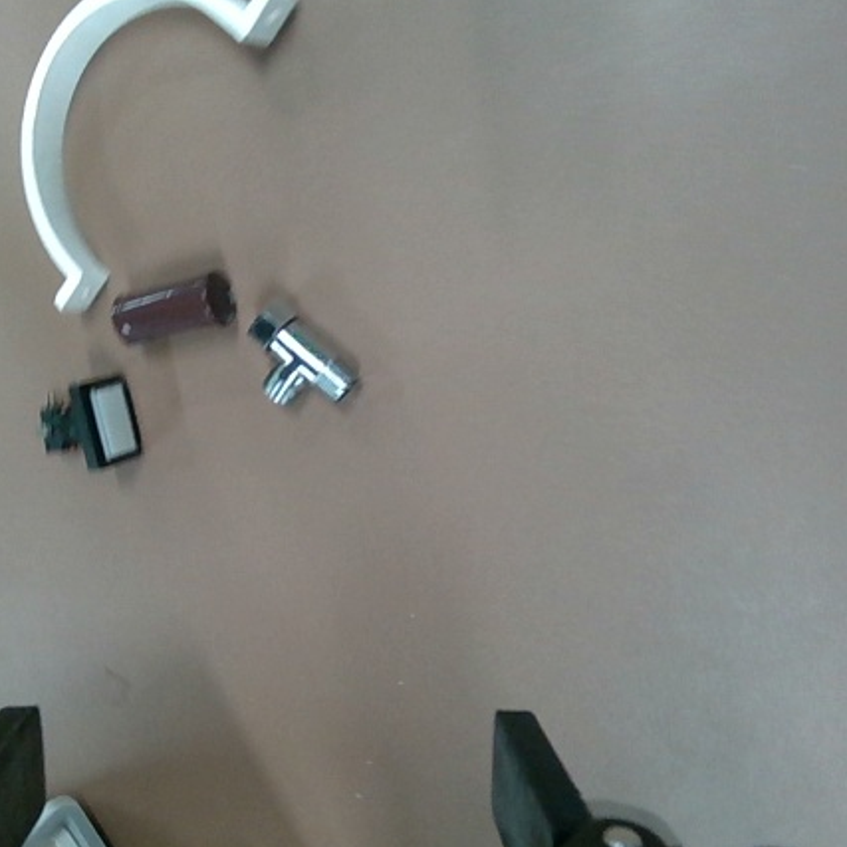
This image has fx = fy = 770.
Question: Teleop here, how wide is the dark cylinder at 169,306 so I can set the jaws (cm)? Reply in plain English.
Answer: My estimate is 2.6 cm.

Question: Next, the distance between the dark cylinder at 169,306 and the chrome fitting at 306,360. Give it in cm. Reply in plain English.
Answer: They're about 7.9 cm apart.

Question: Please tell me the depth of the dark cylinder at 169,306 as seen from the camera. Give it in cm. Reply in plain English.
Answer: Looks like 39.9 cm.

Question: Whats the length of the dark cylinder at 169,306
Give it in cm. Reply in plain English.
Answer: Maybe 6.6 cm.

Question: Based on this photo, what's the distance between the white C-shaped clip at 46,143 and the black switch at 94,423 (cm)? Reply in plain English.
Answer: Just about 15.5 cm.

